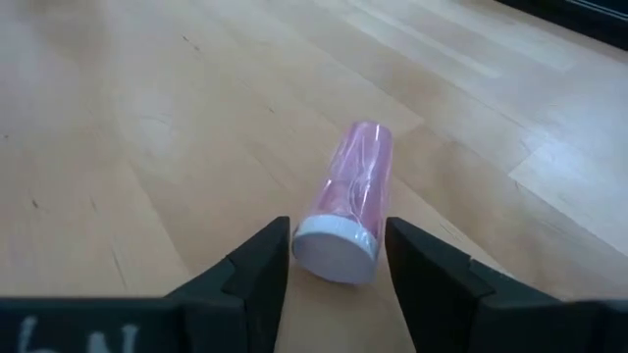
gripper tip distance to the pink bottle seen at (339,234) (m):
0.016
